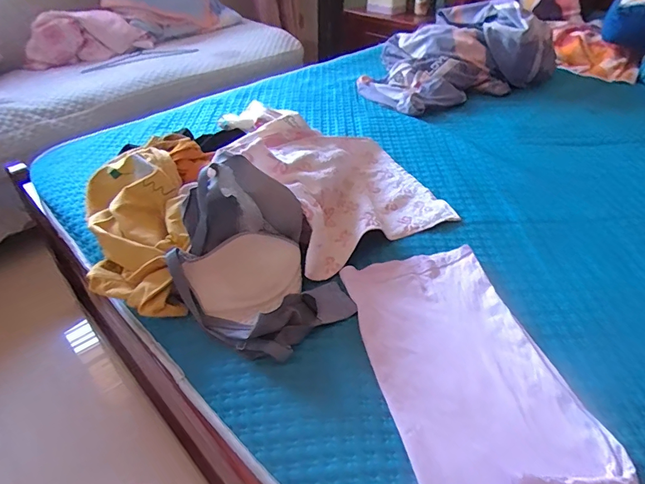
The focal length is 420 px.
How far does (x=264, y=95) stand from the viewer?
3.925 ft

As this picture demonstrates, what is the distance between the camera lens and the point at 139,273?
0.593 m

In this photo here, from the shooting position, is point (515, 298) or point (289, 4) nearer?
point (515, 298)

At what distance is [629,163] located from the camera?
92.5 centimetres

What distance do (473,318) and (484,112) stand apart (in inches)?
29.17

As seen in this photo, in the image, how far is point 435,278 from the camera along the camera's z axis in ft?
2.135

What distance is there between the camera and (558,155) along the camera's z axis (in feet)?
3.157

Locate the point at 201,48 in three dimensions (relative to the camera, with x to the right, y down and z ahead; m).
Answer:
(-0.495, -0.794, 1.720)

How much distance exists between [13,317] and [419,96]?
4.504 feet

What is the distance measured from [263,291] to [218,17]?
1.722 metres

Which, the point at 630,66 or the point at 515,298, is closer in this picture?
the point at 515,298

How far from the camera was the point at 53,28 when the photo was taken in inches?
55.05

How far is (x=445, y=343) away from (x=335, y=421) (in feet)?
0.610

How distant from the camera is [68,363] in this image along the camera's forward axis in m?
1.336

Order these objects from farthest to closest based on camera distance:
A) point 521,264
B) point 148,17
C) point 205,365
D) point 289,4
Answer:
1. point 289,4
2. point 148,17
3. point 521,264
4. point 205,365

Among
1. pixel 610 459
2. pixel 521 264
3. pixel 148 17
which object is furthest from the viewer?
pixel 148 17

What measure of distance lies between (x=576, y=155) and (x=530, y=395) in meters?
0.682

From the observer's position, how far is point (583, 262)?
682 mm

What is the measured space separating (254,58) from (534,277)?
4.454 feet

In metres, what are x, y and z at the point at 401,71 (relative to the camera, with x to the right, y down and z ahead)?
(0.235, -0.509, 1.251)

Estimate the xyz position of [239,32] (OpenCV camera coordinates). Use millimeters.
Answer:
(-358, -903, 1805)

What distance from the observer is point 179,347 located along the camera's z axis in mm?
576

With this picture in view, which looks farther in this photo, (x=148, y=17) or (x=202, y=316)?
(x=148, y=17)
